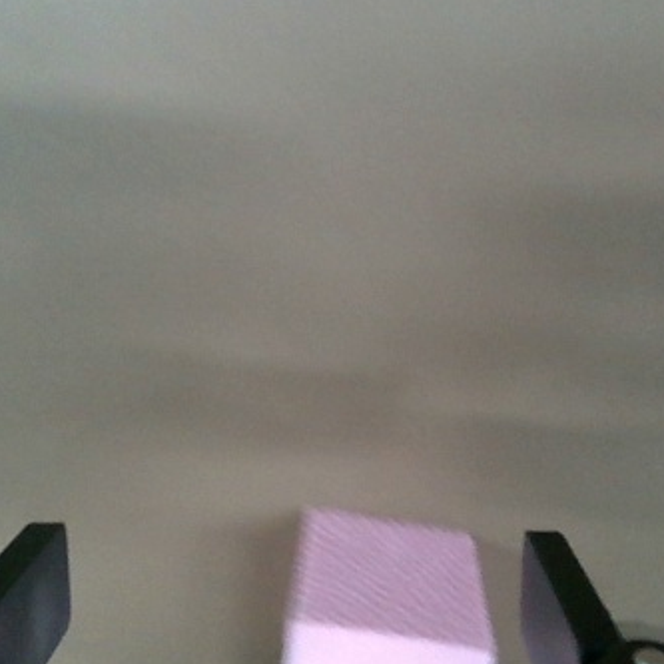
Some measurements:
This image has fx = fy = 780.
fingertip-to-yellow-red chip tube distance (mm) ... Not in view
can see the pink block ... True
